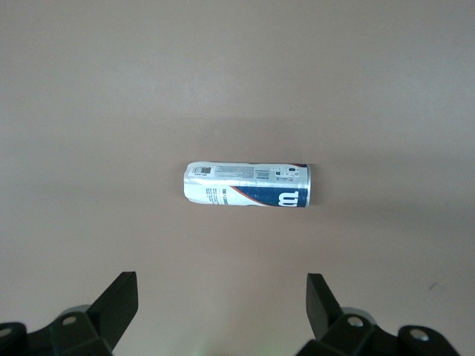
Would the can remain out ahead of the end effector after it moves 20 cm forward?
yes
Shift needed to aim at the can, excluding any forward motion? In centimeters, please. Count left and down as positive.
[-4.5, -2.9]
